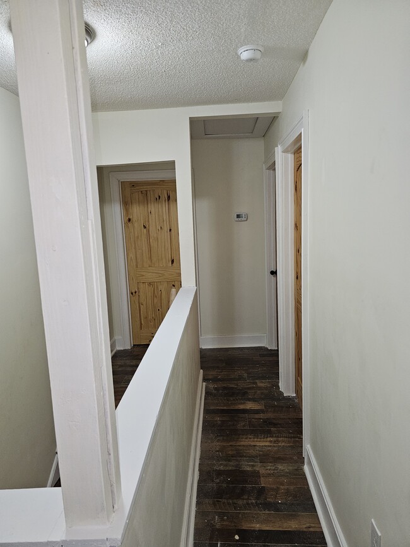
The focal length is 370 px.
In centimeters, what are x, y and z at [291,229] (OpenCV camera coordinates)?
(69, -35, 296)

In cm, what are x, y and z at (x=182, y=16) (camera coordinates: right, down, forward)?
(-9, -105, 152)

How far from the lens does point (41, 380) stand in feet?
8.20

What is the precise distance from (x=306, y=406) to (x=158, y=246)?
2.71 meters

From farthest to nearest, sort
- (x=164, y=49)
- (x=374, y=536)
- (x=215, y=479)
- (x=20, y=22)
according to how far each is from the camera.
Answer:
(x=215, y=479)
(x=164, y=49)
(x=374, y=536)
(x=20, y=22)

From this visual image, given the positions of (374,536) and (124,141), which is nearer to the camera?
(374,536)

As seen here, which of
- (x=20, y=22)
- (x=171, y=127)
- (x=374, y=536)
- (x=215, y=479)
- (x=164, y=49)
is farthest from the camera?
(x=171, y=127)

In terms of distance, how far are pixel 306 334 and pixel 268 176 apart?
2220 millimetres

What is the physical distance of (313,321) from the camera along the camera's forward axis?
81.4 inches

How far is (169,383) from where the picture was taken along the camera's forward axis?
1469mm

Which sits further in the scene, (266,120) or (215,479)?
(266,120)

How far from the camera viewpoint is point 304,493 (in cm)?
209

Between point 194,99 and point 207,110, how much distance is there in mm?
203

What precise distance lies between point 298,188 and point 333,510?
2.05 m

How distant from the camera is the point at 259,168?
4.04 metres

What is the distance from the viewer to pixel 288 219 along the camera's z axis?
9.66ft

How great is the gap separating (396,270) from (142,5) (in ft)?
4.40

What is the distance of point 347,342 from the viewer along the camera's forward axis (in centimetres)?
149

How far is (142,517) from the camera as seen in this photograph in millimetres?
970

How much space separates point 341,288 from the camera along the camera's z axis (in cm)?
154

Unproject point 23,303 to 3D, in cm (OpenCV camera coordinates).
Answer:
(-114, 19, 235)

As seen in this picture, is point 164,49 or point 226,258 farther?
point 226,258

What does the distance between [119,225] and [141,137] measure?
5.30 ft
